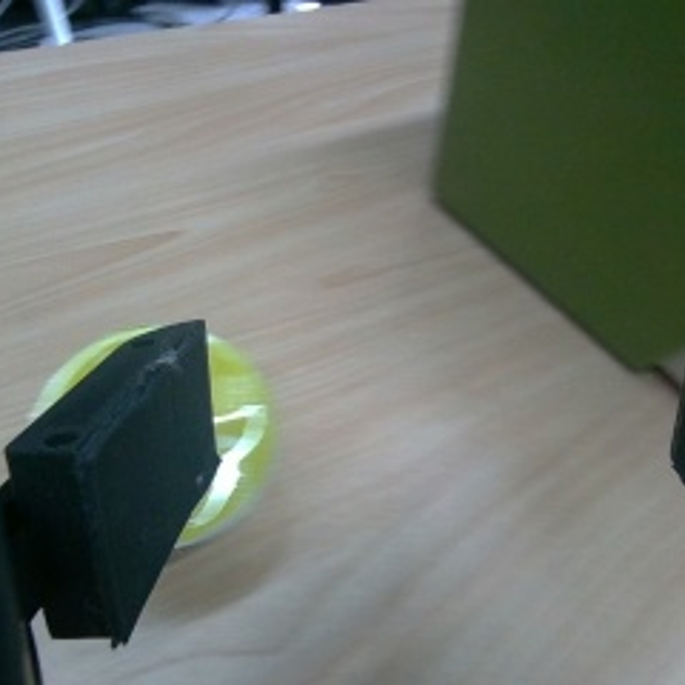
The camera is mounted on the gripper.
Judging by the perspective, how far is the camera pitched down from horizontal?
48 degrees.
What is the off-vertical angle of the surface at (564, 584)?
90 degrees.
